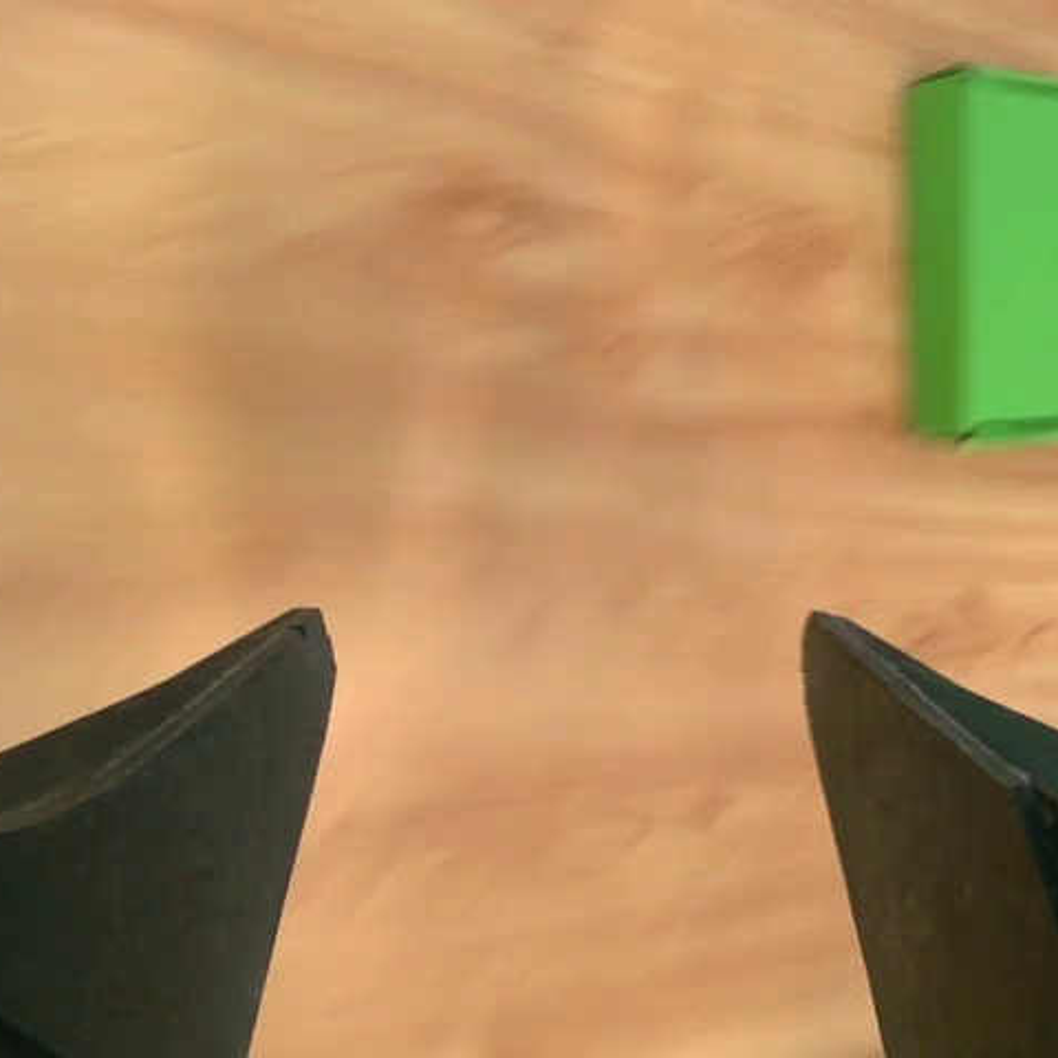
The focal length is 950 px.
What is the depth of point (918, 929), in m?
0.102
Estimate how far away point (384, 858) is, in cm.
27.3
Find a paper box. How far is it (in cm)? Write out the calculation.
Pixel: (1010, 254)
Opposite edges: (1010, 71), (1010, 444)
Span in the image = 444 - 71 = 373 px
True span ≈ 13.4 cm
Depth = focal length * true span / span in the image = 950 * 13.4 / 373 = 34.1 cm
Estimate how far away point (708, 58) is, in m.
0.304
